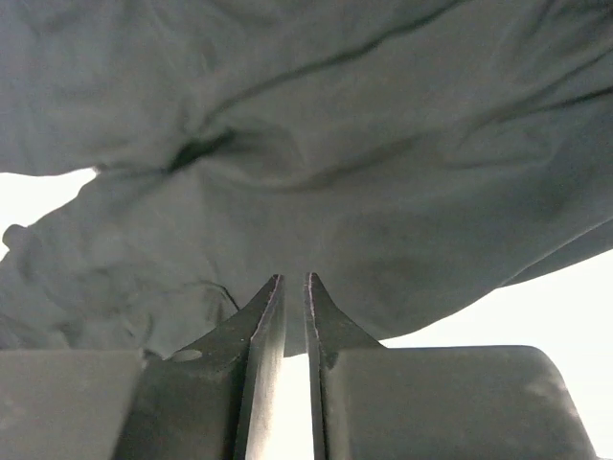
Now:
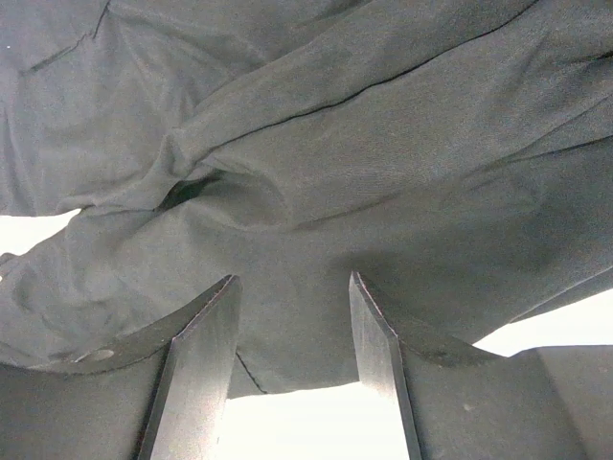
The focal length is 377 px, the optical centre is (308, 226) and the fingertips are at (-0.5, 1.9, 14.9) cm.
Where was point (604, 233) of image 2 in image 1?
out of view
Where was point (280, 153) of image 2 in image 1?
[297, 104]
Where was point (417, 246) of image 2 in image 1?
[426, 198]
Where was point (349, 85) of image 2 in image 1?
[367, 34]
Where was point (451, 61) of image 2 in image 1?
[471, 7]
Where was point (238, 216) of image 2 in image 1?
[251, 171]
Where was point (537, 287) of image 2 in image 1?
[546, 235]
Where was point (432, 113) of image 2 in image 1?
[450, 57]
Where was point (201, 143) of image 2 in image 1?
[217, 99]
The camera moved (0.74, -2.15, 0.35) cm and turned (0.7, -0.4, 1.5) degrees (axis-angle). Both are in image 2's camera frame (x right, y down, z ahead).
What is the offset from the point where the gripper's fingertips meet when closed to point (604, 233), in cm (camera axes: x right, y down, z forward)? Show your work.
Match in image 1: out of view, so can't triangulate
Depth by eye ~ 13.8 cm
Right of the camera ~ 11.1 cm
Down from the camera ~ 0.3 cm
Offset = (right, down, depth) - fingertips = (11.1, 0.3, 13.8) - (-0.5, 1.9, 14.9) = (11.6, -1.6, -1.1) cm
Would the fingertips close on that exact spot? no
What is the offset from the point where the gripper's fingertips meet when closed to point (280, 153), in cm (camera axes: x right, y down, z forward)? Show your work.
Match in image 1: (297, 104)
Lens distortion: small
Corrected for the turn = (297, 104) rotated by (-0.7, 0.4, -1.5) degrees = (297, 109)
Shift in y = 109 - 153 = -44 px
Pixels from centre = 109 - 226 = -117 px
Depth = (focal length * move down - pixels from centre * move ahead) / shift = (377 * (-2.15) - (-117) * 0.35) / (-44) = (-810.55 - (-40.95)) / (-44) = -769.6 / (-44) = 17.5 cm
Right of the camera = (x - centre x) * depth / focal length = (280 - 308) * 17.5 / 377 = -1.3 cm
Down from the camera = (y - centre y) * depth / focal length = (153 - 226) * 17.5 / 377 = -3.4 cm
Offset = (right, down, depth) - fingertips = (-1.3, -3.4, 17.5) - (-0.5, 1.9, 14.9) = (-0.8, -5.3, 2.6) cm
Would the fingertips close on that exact spot? no
